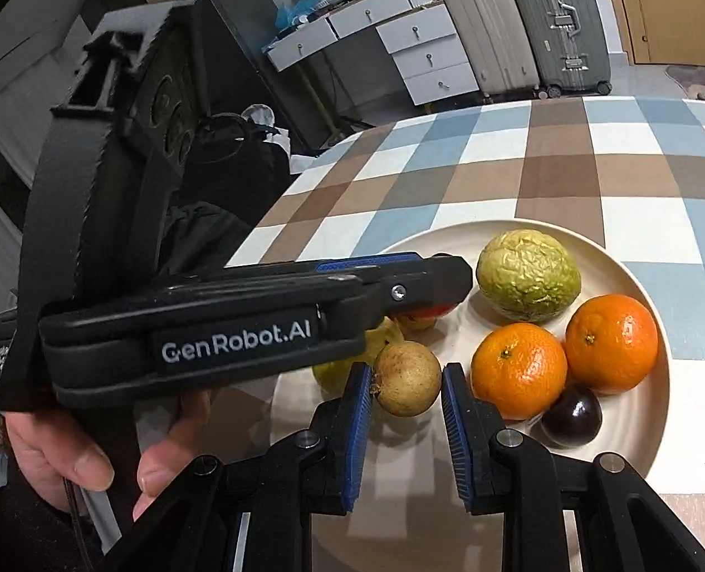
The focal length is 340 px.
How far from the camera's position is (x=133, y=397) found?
0.059 metres

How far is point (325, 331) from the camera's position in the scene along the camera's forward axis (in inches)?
3.18

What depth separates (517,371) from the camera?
0.116 metres

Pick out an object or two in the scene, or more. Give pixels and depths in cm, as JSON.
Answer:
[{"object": "small brown round fruit", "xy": [407, 379], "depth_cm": 11.3}]

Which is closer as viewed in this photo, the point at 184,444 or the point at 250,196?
the point at 184,444

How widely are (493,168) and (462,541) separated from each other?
0.918ft

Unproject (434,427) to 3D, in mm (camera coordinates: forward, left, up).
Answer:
(152, -38, -69)

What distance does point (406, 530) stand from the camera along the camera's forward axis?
0.400 feet

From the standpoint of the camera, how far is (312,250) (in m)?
0.327

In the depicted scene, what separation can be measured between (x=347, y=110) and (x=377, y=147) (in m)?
1.966

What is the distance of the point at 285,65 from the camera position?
1.554 meters

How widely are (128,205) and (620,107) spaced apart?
1.371ft

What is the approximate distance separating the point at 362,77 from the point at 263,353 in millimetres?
2287

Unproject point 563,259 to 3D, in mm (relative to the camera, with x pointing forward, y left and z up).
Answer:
(131, -93, 12)

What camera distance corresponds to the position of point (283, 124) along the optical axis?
1855mm

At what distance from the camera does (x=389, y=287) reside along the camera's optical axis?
0.373 ft

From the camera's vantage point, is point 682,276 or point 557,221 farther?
point 557,221

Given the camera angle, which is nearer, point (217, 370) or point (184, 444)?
point (217, 370)
